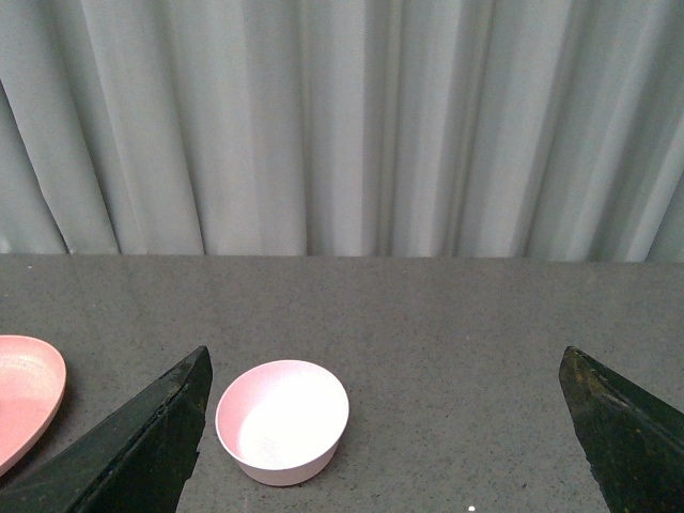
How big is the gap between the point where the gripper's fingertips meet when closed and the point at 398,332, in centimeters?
46.5

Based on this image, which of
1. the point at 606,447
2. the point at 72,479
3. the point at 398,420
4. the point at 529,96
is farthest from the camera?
the point at 529,96

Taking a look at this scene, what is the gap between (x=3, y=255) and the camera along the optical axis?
0.729 metres

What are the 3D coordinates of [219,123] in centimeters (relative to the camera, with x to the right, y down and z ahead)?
(-17.9, -20.2, 61.8)

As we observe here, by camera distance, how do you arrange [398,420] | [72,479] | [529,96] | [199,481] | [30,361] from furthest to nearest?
[529,96] > [30,361] > [398,420] > [199,481] > [72,479]

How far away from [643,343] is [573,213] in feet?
0.800

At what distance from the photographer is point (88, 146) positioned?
2.120 ft

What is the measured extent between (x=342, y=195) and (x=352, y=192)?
0.017m

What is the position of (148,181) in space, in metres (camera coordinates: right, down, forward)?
(-0.296, -0.123, 0.645)

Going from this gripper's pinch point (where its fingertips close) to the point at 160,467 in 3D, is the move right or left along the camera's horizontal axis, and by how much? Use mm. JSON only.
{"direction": "left", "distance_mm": 41}

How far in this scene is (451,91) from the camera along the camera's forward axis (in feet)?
1.985

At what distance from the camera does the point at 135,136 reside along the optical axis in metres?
0.604

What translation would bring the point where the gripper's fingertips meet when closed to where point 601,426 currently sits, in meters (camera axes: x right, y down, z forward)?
(0.044, 0.011, -0.016)

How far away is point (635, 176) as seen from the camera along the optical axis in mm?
675

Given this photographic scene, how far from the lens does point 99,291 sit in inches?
25.10

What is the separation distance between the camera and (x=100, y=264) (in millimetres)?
704

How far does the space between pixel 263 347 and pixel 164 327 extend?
0.145 metres

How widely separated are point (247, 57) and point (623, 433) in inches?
23.47

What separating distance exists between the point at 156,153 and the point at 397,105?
14.35 inches

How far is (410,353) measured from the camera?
522mm

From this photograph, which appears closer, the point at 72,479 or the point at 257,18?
the point at 72,479

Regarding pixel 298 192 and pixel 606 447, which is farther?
pixel 298 192

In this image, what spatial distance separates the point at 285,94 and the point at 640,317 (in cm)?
58.7

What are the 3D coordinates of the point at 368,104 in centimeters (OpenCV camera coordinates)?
(3.7, -22.7, 61.1)

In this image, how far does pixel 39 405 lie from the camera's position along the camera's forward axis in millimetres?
443

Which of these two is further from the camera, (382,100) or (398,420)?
(382,100)

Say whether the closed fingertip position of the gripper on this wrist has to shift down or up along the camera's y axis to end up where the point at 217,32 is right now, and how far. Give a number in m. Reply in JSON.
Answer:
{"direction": "up", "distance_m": 0.322}
